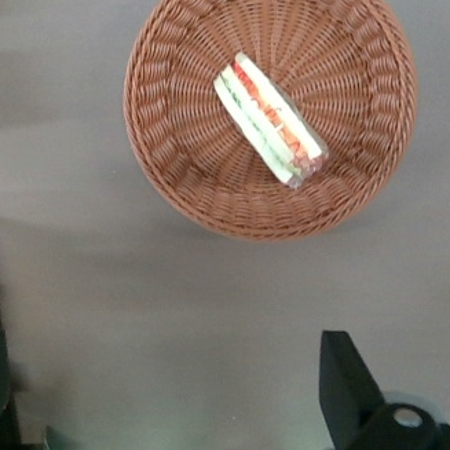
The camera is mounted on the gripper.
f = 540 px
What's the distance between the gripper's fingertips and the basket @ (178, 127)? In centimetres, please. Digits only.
44.1
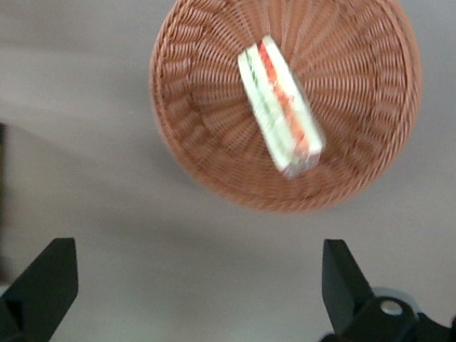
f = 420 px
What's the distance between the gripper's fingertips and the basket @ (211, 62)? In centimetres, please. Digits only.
35.5
